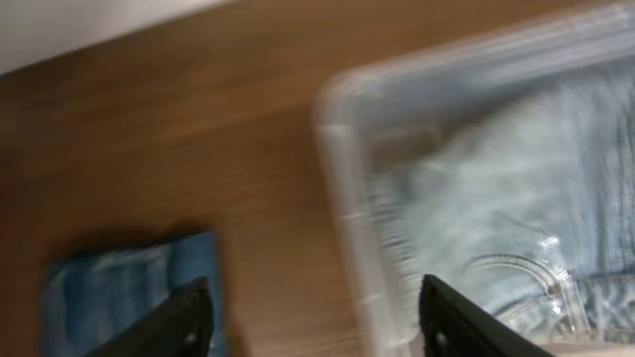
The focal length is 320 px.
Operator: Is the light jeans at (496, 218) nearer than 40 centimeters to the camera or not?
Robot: yes
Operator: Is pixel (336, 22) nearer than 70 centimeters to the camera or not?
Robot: yes
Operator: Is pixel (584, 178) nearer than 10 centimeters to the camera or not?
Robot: no
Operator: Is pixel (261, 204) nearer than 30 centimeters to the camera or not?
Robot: no
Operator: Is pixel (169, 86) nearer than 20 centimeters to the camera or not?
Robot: no
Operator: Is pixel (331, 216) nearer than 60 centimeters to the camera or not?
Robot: yes
